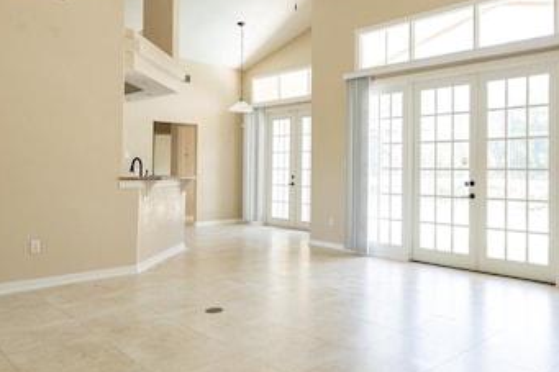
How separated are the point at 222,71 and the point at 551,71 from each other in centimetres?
718

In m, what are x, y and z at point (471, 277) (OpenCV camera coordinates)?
(2.12, 1.01, 4.86)

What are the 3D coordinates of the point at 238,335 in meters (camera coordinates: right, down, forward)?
(-0.27, 1.07, 3.44)

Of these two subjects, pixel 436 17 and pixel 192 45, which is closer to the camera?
pixel 436 17

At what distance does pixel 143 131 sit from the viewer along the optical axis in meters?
9.19

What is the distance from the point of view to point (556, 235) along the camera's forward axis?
4365 mm

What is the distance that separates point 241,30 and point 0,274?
19.0ft

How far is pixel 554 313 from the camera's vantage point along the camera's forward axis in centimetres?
357

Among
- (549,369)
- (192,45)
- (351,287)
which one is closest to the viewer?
(549,369)

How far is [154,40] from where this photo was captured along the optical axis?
690cm

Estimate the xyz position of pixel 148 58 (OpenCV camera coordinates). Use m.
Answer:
(-1.55, -1.57, 5.96)

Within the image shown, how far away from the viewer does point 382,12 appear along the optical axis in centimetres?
612

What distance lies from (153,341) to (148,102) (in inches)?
259

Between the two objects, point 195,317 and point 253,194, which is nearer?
point 195,317

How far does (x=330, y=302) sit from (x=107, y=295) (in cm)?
208

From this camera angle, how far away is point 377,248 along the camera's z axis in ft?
20.5

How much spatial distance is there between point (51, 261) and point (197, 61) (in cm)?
582

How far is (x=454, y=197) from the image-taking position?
17.4 feet

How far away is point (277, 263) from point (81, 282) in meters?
2.17

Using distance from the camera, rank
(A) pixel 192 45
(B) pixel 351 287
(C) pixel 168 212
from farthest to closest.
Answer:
1. (A) pixel 192 45
2. (C) pixel 168 212
3. (B) pixel 351 287

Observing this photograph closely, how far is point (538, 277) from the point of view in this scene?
14.9 feet

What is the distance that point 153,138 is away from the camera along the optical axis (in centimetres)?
942

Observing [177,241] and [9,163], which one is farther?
[177,241]
